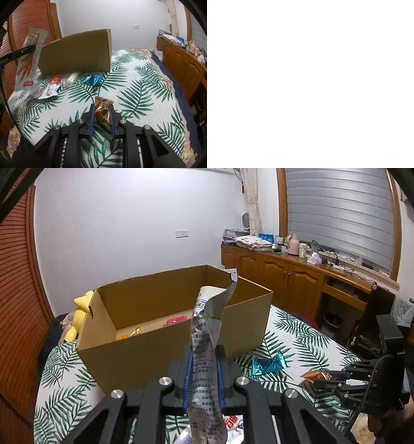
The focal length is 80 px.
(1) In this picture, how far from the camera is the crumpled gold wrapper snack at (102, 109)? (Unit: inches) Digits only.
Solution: 4.1
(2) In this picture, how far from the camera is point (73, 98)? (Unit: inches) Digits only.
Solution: 7.0
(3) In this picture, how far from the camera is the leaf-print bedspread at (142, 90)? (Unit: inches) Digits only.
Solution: 6.7
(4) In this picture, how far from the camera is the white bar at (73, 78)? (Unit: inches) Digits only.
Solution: 8.5
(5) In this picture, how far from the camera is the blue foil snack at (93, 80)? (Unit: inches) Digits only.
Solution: 7.1
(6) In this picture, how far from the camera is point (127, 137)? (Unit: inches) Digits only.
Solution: 2.1
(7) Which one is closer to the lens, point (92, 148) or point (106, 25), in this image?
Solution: point (92, 148)
